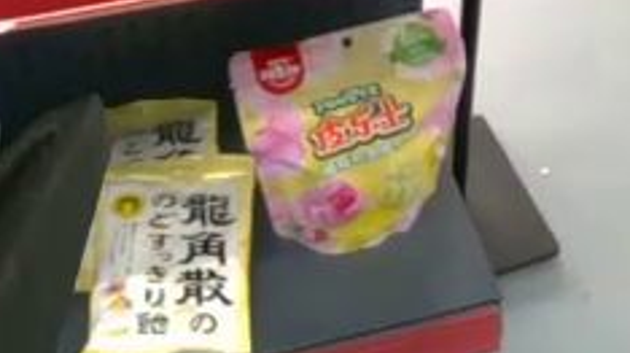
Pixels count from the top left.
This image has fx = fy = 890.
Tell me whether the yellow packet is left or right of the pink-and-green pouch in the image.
left

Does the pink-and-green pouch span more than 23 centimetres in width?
no

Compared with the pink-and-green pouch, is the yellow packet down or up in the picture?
down

